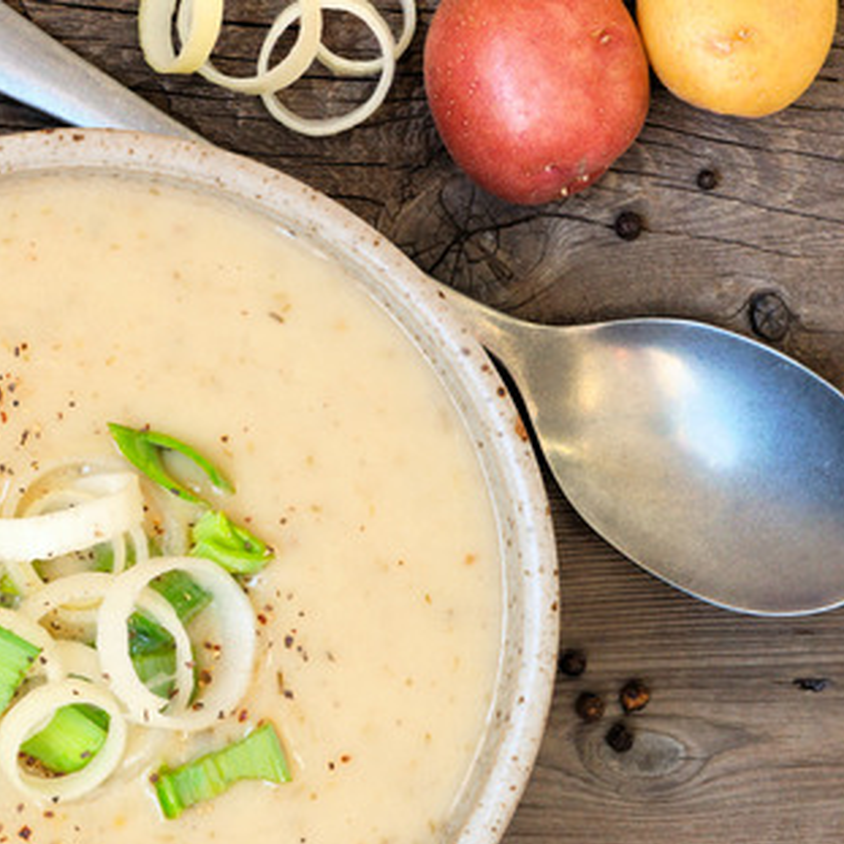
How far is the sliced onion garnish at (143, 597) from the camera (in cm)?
89.7
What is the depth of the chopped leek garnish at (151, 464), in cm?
89.3
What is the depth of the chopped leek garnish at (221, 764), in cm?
90.0
